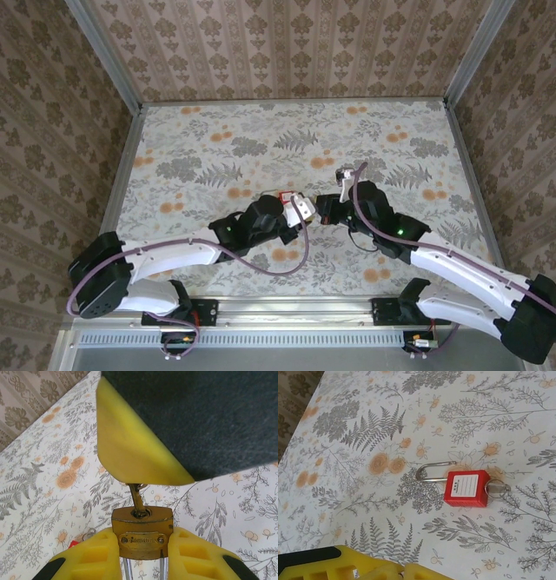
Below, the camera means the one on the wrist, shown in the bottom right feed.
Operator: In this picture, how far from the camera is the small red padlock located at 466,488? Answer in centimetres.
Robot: About 28.7cm.
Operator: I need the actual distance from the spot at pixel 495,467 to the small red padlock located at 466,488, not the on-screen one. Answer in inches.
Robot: Just about 1.9in.
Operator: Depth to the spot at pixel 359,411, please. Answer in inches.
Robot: Looks like 20.1in.
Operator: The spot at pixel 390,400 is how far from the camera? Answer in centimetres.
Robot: 47.0cm or so.
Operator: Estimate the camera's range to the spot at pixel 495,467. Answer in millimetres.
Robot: Around 303mm.
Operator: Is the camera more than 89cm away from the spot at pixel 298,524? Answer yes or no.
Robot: No.
